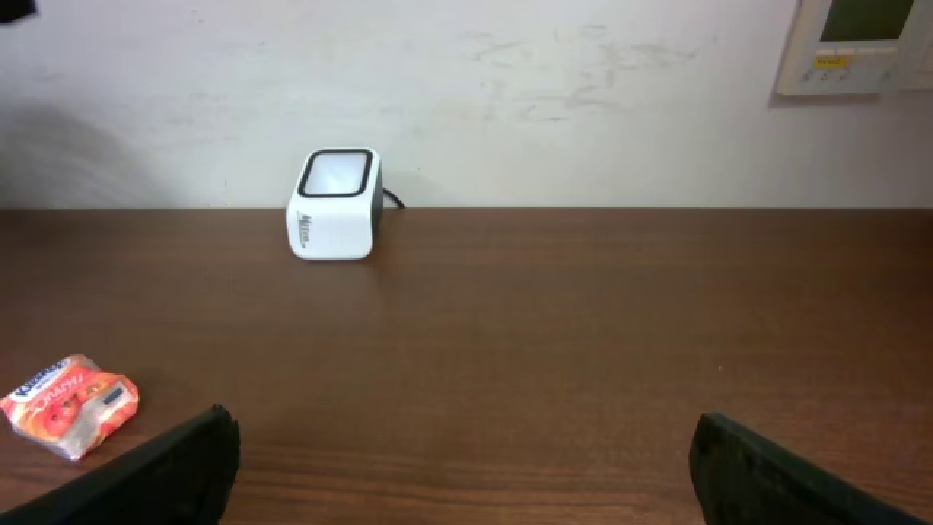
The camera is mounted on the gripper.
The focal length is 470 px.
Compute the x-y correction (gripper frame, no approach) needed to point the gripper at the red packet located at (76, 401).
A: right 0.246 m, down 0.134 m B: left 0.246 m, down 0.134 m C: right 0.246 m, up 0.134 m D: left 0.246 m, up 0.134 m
B
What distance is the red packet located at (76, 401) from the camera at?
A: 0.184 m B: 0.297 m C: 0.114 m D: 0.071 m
B
